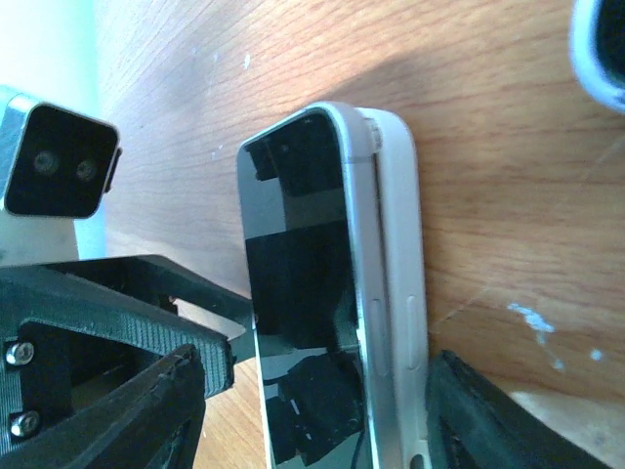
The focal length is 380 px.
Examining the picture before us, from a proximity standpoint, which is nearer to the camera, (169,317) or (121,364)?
(169,317)

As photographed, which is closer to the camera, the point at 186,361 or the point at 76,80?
the point at 186,361

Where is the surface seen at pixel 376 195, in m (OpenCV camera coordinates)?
(0.014, -0.008, 0.086)

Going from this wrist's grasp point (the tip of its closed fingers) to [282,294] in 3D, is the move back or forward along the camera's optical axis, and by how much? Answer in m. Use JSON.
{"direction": "forward", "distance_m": 0.020}

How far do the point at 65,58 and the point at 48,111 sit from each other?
49.8 cm

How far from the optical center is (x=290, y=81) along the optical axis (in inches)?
5.54

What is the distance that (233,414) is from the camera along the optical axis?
0.674 ft

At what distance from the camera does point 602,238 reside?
0.067 meters

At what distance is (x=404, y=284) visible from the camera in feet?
0.286

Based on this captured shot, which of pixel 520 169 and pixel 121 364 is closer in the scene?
pixel 520 169

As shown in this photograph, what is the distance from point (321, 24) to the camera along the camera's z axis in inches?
4.89

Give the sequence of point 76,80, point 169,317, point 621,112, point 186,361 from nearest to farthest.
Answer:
point 621,112, point 186,361, point 169,317, point 76,80

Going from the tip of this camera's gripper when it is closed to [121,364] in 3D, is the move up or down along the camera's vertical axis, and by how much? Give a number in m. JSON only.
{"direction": "down", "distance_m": 0.025}

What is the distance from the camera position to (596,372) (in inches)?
2.74

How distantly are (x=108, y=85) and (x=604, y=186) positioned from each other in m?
0.468

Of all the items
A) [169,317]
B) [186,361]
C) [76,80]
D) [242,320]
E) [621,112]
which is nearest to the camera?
[621,112]

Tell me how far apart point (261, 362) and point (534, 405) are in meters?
0.083

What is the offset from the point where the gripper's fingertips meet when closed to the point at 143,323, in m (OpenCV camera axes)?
(-0.052, -0.006, 0.017)

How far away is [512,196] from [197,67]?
18.7 centimetres

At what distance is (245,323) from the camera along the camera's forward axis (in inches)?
6.25

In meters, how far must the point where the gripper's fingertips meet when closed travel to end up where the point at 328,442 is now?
0.023

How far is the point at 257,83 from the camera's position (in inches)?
6.29

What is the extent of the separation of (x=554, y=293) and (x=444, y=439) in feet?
0.133

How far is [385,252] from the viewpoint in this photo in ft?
0.284

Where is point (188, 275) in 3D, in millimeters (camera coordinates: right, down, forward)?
(-55, 19, 170)

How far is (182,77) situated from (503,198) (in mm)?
210

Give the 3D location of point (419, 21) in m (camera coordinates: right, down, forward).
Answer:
(0.027, -0.052, 0.094)
